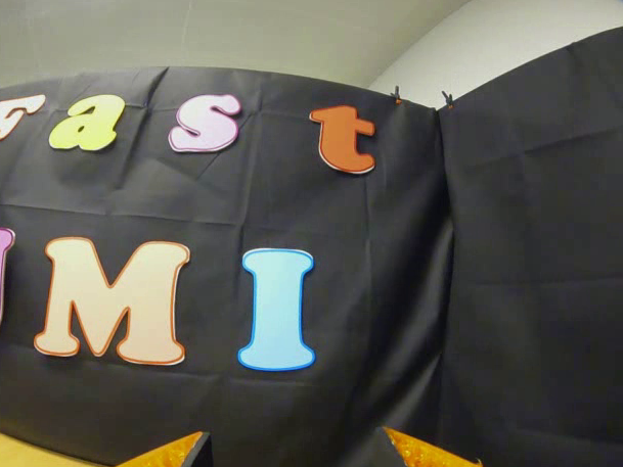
| the surface at x=247, y=170 z distance from camera | 32.7 inches |
| lens-to-surface at x=483, y=151 distance | 34.0 inches |
| the surface at x=223, y=260 to the surface at x=247, y=170 straight line | 11.0 inches |
| estimated depth of the surface at x=375, y=326 | 29.6 inches |
| depth at the surface at x=383, y=279 | 31.4 inches |
| the surface at x=246, y=450 → the surface at x=375, y=326 length | 17.9 inches |
| depth reading for the surface at x=246, y=450 | 22.1 inches |
| depth to the surface at x=366, y=267 | 31.5 inches |
